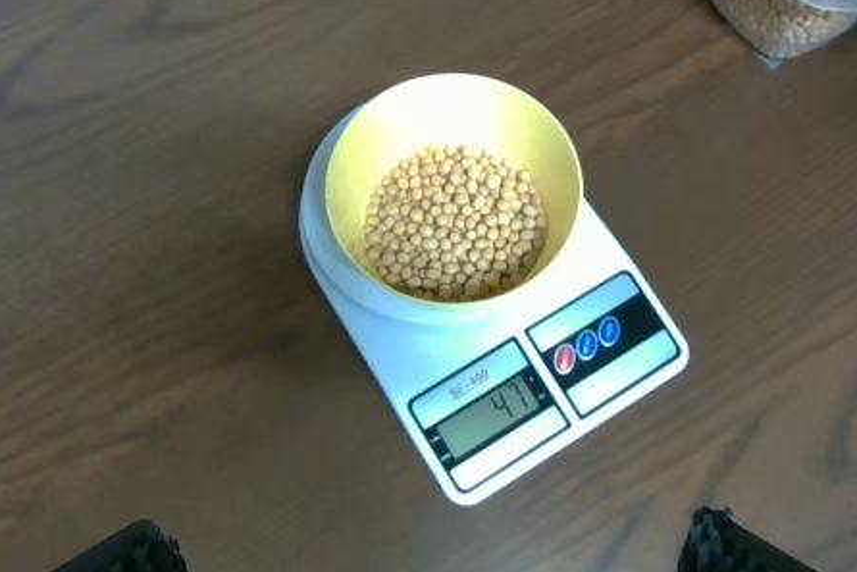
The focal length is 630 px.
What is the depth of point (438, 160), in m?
0.33
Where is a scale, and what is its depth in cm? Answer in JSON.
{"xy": [391, 364], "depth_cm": 32.7}
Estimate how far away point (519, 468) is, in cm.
31.8
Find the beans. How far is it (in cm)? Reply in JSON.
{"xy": [457, 226], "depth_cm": 31.7}
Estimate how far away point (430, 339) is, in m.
0.33
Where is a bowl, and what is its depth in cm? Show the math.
Pixel: (447, 101)
Endpoints: (340, 133), (563, 244)
Apparent size = sqrt((563 - 340)**2 + (244 - 133)**2) = 249 px
Physical size ~ 11.9 cm
Depth = focal length * physical size / apparent size = 630 * 11.9 / 249 = 30.1 cm
